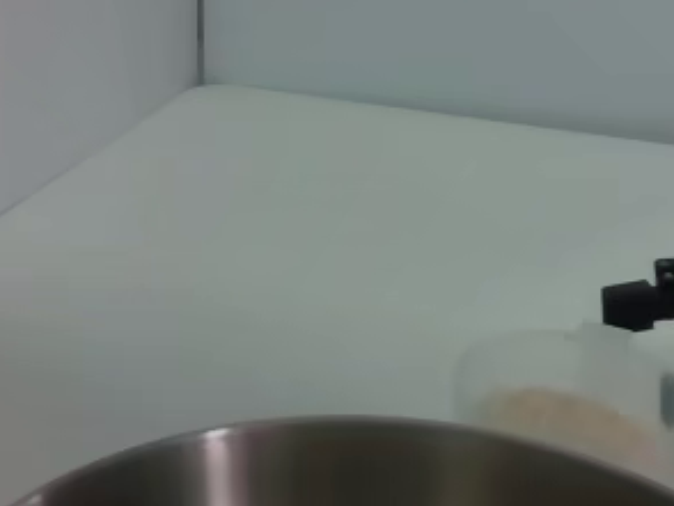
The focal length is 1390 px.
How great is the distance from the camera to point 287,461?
385mm

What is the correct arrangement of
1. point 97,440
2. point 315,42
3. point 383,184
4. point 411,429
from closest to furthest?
point 411,429, point 97,440, point 383,184, point 315,42

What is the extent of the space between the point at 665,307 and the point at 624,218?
0.644 ft

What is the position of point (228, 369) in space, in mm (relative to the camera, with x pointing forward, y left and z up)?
(586, 46, -49)

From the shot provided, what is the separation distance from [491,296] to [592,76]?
238mm

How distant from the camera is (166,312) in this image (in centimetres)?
63.1

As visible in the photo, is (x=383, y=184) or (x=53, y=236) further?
(x=383, y=184)

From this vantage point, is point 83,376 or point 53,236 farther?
point 53,236

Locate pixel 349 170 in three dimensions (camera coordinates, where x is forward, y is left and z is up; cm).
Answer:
(79.3, -0.7, 4.7)

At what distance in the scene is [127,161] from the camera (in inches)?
31.26

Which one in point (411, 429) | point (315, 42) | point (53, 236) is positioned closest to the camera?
point (411, 429)

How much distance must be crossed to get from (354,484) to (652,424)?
0.135m

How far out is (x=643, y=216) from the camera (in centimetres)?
74.4

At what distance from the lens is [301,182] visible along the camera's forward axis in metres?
0.774

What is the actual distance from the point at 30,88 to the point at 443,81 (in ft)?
0.893

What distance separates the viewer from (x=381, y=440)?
0.387 meters

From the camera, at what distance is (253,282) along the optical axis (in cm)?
66.0

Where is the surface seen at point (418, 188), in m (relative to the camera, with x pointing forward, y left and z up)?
(0.771, -0.044, 0.035)

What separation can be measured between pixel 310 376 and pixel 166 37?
1.148ft

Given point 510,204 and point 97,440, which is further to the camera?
point 510,204

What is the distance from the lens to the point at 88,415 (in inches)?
21.64

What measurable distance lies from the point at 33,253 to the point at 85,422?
6.30 inches

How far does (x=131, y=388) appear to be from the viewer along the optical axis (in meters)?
0.569
